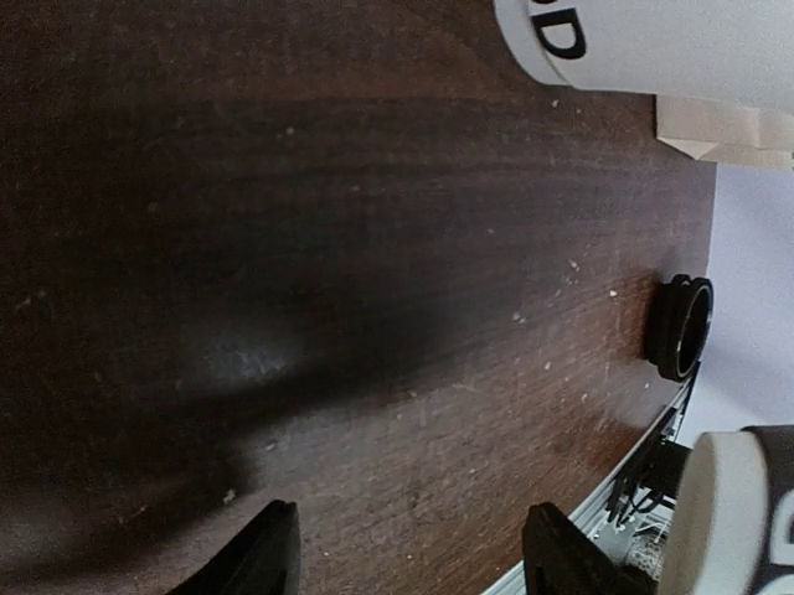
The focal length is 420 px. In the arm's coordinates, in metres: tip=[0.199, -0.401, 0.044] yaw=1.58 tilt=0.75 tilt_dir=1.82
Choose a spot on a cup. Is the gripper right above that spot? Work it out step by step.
Cup: pixel (721, 50)
Spot straight below the gripper: (334, 463)
Offset right in the image ≈ 0.069 m
Offset up in the image ≈ 0.122 m
Image right, in the arm's axes = (cos(yaw), sin(yaw)) = (cos(1.58), sin(1.58)) = (-0.009, 1.000)
Image up, in the arm's axes = (-sin(yaw), cos(yaw)) = (-1.000, -0.009)
Move = offset right × image right + offset up × image up = 0.069 × (-0.009, 1.000) + 0.122 × (-1.000, -0.009) = (-0.123, 0.068) m
Target = tip + move = (0.199, -0.401) + (-0.123, 0.068) = (0.076, -0.333) m
Length of the move = √((-0.123)² + 0.068²) = 0.141 m
Lined up (within 0.02 m)? 0.141 ≥ 0.02, so no
